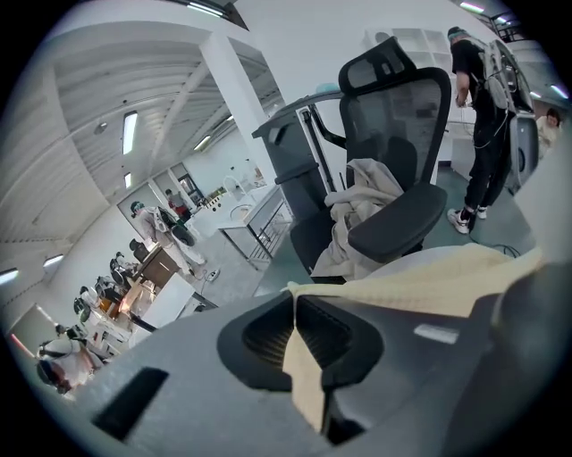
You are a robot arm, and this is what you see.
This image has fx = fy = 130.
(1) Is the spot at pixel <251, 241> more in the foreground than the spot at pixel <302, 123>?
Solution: Nope.
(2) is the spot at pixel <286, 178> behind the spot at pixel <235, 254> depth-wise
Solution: Nope.
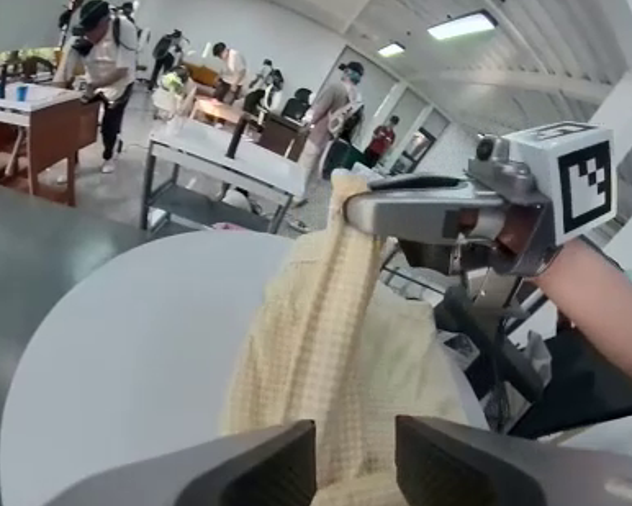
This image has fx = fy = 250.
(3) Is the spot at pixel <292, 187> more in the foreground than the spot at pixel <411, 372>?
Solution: Nope.
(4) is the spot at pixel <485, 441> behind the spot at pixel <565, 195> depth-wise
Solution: Nope.
